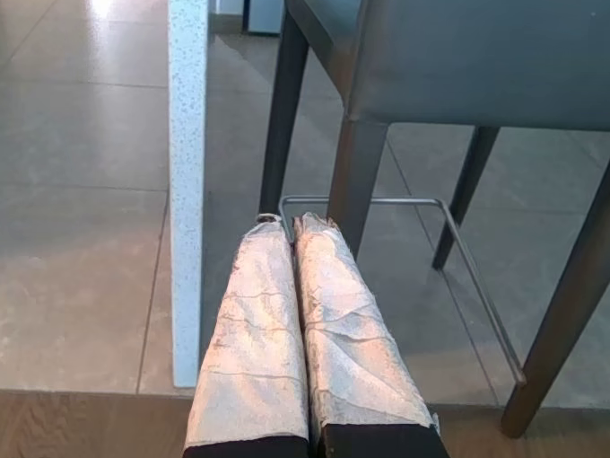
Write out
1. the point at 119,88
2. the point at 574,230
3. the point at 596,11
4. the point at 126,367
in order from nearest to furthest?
the point at 596,11
the point at 126,367
the point at 574,230
the point at 119,88

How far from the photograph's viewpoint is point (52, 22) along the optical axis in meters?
2.310

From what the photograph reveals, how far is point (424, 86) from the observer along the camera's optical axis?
1.922ft

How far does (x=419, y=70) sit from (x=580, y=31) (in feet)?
0.494

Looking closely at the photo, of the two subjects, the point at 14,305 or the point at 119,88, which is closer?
the point at 14,305

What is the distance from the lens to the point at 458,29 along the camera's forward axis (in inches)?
22.00

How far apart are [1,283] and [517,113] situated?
3.175 feet

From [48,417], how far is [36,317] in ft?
0.756

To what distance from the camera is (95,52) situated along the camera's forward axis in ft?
6.912

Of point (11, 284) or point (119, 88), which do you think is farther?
point (119, 88)

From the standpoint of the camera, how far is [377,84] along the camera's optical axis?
578 millimetres

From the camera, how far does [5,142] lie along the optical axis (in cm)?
152.9

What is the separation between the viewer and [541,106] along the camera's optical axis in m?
0.623

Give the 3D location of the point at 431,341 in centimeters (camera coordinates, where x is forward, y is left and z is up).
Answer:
(114.2, -24.0, -21.9)

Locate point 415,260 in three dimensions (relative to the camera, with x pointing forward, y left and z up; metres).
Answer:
(1.342, -0.244, -0.074)

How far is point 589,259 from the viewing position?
786 mm

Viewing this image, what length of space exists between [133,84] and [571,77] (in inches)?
62.49

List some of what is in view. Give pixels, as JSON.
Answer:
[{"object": "thin chrome footrest", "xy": [414, 201]}]
